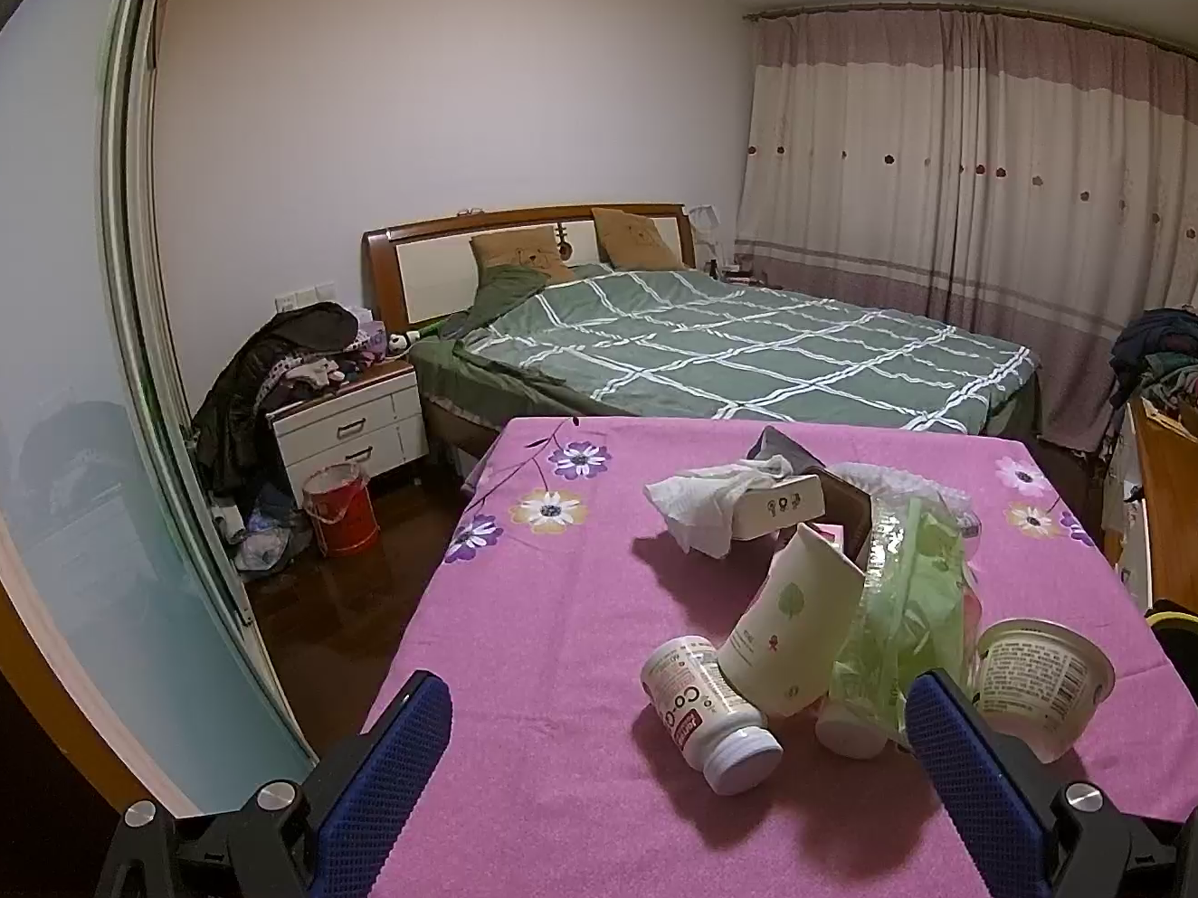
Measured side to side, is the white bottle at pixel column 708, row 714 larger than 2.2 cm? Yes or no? Yes.
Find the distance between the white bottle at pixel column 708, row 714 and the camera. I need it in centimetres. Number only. 26.1
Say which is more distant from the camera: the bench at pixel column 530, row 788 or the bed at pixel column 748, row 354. bed
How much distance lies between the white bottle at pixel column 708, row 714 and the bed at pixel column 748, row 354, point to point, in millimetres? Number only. 1525
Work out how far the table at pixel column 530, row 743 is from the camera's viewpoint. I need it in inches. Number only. 11.5
